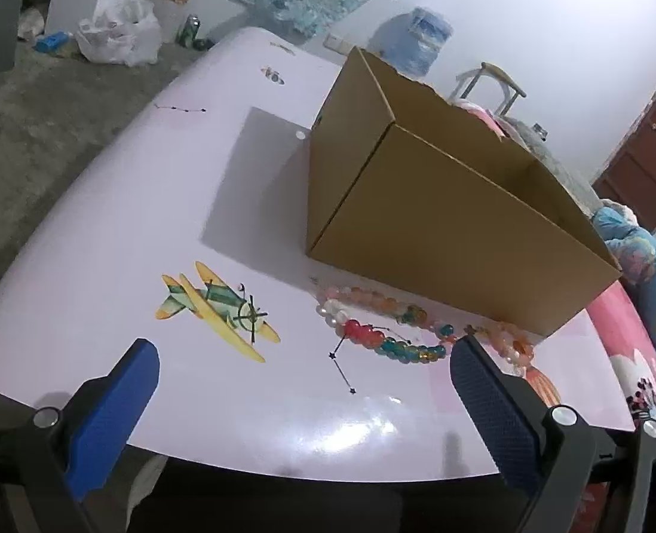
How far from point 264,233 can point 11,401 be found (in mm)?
182

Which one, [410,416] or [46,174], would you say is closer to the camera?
[410,416]

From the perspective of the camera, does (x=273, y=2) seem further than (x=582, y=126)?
No

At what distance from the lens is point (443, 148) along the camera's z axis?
1.337 ft

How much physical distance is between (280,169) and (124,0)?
5.342ft

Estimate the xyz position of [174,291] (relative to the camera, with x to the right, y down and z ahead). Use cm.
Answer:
(-7.8, 1.4, 17.6)

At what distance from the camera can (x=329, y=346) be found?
0.672ft

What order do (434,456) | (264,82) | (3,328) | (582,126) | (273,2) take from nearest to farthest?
(3,328) < (434,456) < (264,82) < (273,2) < (582,126)

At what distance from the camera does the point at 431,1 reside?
5.166 feet

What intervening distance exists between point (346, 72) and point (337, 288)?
8.54 inches

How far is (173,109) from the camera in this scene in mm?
286

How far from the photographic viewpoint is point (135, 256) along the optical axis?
0.176 m

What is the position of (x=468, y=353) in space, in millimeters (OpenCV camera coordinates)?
(41, 26, 100)

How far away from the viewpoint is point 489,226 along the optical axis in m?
0.234

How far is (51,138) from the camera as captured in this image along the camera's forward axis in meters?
0.745

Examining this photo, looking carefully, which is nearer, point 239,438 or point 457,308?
point 239,438

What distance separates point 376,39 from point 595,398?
200.8 cm

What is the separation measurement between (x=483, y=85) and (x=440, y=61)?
333 mm

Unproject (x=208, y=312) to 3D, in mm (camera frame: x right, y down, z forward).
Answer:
(-61, 24, 179)

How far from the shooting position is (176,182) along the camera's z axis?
0.229 metres

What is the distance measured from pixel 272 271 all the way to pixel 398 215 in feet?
0.280

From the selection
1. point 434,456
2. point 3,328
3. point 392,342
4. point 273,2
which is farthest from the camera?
point 273,2

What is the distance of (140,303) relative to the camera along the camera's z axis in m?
0.161
